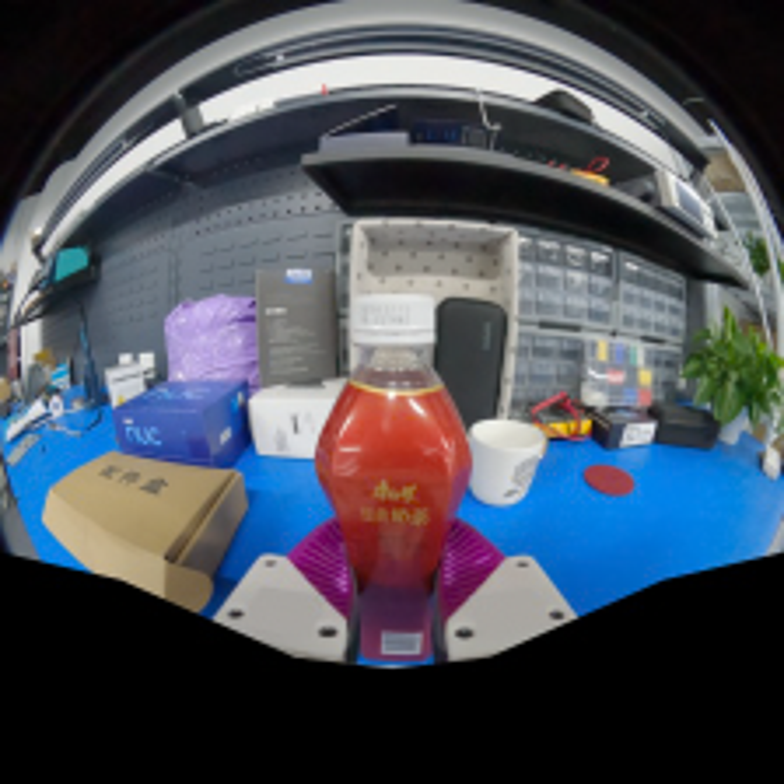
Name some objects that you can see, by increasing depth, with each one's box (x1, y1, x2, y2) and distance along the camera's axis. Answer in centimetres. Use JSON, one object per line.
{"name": "white mug", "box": [469, 420, 550, 508], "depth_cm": 29.8}
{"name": "blue box", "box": [112, 382, 252, 469], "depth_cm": 32.5}
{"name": "red round coaster", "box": [584, 466, 634, 497], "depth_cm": 34.6}
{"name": "black box", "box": [588, 406, 658, 448], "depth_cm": 43.2}
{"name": "white box", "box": [248, 378, 346, 458], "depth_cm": 43.2}
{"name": "black rectangular case", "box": [434, 298, 508, 427], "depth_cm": 43.9}
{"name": "dark gray box", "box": [256, 266, 340, 388], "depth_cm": 47.5}
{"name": "purple plastic bag", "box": [164, 294, 259, 392], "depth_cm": 48.0}
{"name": "clear plastic organizer box", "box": [518, 228, 616, 329], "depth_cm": 49.6}

